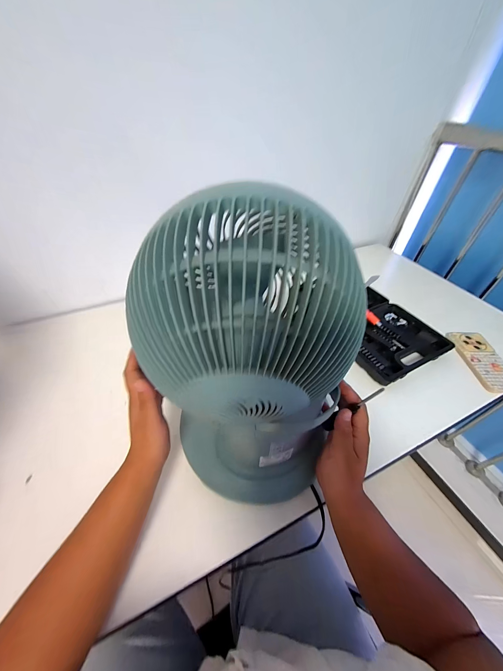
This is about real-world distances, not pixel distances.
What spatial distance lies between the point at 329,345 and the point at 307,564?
43.2cm

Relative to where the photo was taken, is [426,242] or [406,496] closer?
[426,242]

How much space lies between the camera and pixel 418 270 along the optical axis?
896mm

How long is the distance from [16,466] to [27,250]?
451 mm

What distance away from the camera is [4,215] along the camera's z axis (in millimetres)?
511

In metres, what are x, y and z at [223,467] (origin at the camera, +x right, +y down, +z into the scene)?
(-0.039, 0.182, 0.338)

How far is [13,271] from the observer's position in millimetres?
540

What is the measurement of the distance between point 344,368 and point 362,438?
0.336 feet

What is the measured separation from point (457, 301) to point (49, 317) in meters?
1.164

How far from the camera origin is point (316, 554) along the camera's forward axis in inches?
17.07

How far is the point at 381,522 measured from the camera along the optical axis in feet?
0.991

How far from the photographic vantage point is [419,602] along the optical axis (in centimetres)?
27.7

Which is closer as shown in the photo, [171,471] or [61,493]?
[171,471]

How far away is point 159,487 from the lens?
35.5 cm

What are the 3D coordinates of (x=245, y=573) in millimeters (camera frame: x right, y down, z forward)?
(-12, 454, 469)

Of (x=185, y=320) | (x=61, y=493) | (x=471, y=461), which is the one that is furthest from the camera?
(x=471, y=461)

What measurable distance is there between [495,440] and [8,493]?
146.4 centimetres

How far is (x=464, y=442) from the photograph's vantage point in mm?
1052

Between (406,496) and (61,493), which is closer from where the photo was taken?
(61,493)

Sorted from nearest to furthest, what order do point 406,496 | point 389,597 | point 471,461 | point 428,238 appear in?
1. point 389,597
2. point 428,238
3. point 471,461
4. point 406,496

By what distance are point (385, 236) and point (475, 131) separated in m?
0.343

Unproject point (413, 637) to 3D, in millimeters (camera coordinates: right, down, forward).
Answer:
(181, 338, 275)

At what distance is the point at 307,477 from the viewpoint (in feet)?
1.136
